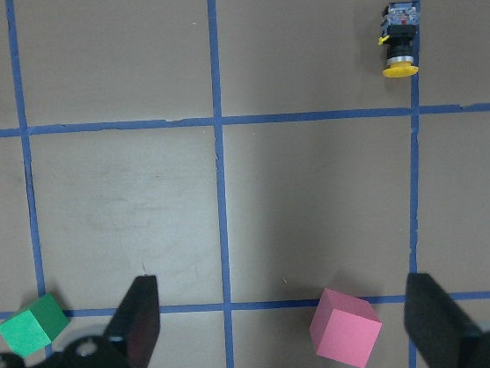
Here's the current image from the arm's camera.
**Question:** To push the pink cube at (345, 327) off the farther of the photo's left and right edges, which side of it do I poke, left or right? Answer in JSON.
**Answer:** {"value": "right"}

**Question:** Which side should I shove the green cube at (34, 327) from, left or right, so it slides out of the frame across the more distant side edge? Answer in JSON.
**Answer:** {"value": "left"}

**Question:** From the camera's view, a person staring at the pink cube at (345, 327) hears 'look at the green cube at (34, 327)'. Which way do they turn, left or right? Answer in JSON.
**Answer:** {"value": "left"}

